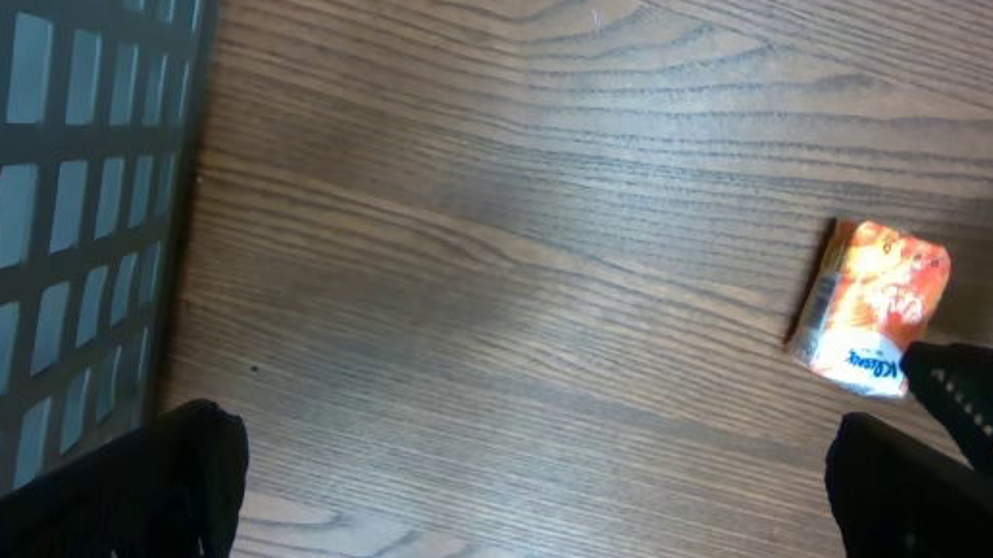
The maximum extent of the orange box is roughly 7.6 centimetres.
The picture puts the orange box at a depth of 28.8 centimetres.
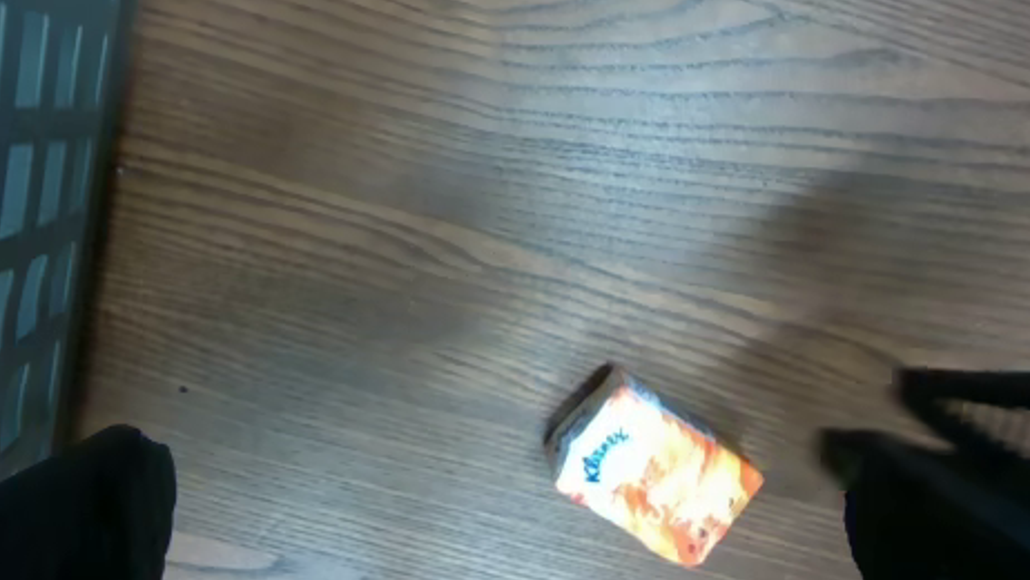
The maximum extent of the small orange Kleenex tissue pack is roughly 8.1 centimetres.
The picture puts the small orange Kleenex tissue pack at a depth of 29.4 centimetres.
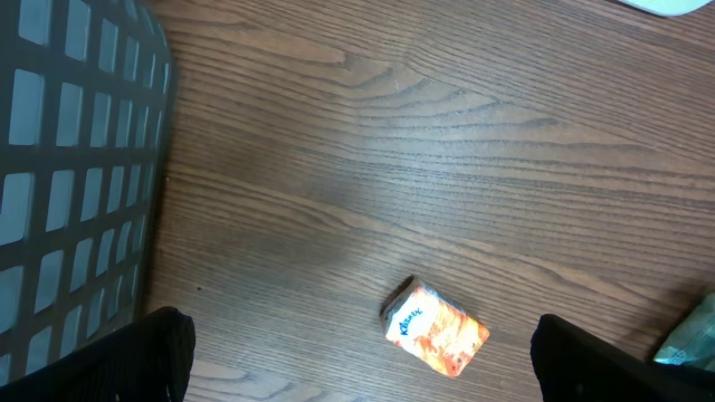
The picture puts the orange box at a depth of 29.4 centimetres.
